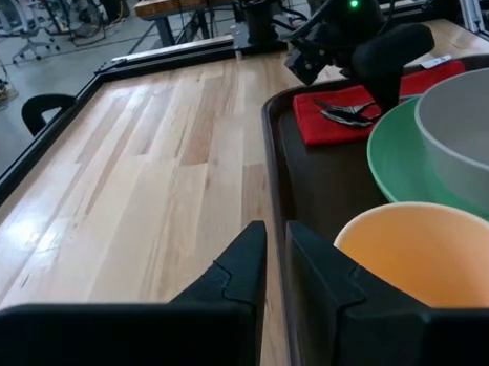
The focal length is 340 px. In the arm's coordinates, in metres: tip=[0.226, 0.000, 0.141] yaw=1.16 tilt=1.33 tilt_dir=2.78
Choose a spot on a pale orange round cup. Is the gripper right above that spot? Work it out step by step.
Pale orange round cup: pixel (431, 249)
Where the gripper would land: below the image
Offset right in the image ≈ 0.077 m
Offset up in the image ≈ 0.053 m
Image right, in the arm's axes = (cos(yaw), sin(yaw)) = (cos(1.16), sin(1.16)) = (0.399, 0.917)
Image up, in the arm's axes = (-sin(yaw), cos(yaw)) = (-0.917, 0.399)
Move = offset right × image right + offset up × image up = 0.077 × (0.399, 0.917) + 0.053 × (-0.917, 0.399) = (-0.018, 0.092) m
New position = tip + move = (0.226, 0.000) + (-0.018, 0.092) = (0.208, 0.092) m
Length of the move = √((-0.018)² + 0.092²) = 0.094 m
Lined up (within 0.02 m)? 0.094 ≥ 0.02, so no
